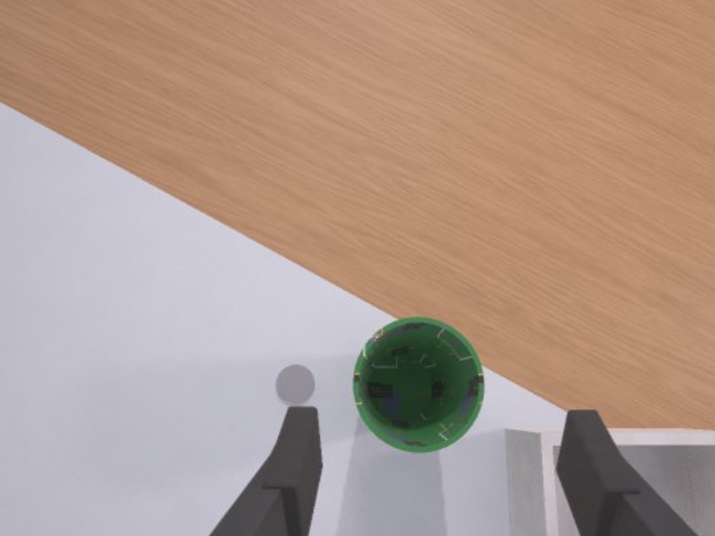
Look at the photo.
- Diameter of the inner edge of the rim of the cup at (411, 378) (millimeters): 61
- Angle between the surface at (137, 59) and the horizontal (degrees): 0
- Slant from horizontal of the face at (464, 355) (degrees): 83
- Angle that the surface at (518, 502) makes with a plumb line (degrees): 0
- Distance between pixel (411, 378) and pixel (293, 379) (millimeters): 77
